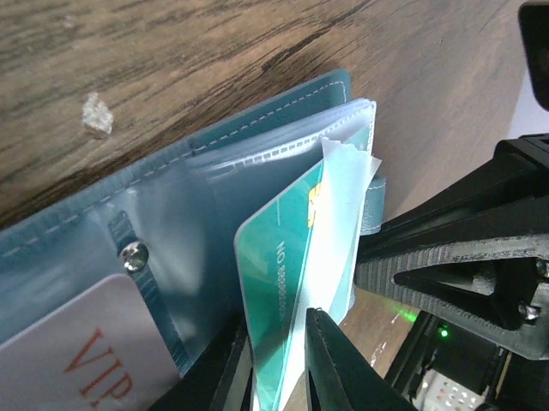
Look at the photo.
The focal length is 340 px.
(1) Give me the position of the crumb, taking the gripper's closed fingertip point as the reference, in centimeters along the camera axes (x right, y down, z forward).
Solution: -3.0, -5.0, -4.2
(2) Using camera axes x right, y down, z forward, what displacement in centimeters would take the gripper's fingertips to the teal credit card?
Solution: -0.1, -1.9, -1.7
